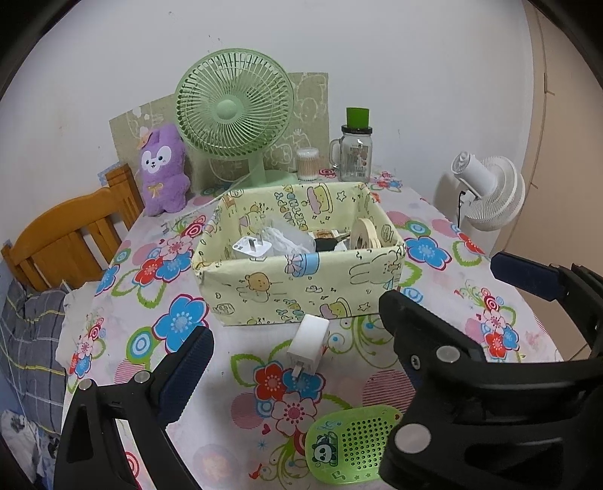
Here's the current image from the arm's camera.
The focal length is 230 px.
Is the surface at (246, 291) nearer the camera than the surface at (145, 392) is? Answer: no
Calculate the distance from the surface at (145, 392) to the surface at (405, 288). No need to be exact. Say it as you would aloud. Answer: twelve inches
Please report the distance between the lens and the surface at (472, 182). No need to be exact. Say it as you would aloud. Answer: twenty-two inches
